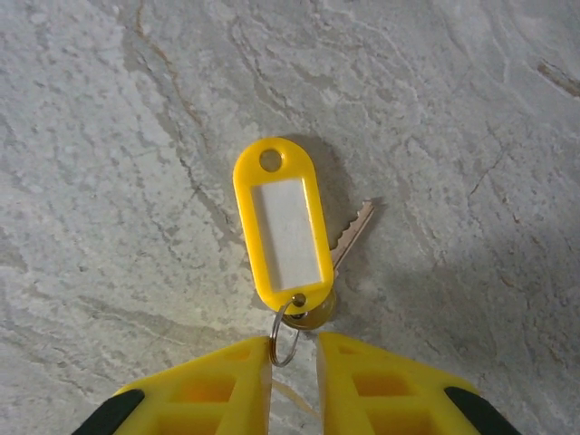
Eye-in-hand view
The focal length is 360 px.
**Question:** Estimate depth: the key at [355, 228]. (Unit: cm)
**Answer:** 10.3 cm

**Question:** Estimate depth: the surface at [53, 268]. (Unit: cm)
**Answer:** 8.9 cm

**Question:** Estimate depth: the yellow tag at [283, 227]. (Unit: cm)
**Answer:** 9.9 cm

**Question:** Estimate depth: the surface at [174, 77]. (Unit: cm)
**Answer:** 8.9 cm

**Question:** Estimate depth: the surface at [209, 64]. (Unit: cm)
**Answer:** 9.1 cm

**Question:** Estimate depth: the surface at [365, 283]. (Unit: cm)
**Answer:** 10.5 cm

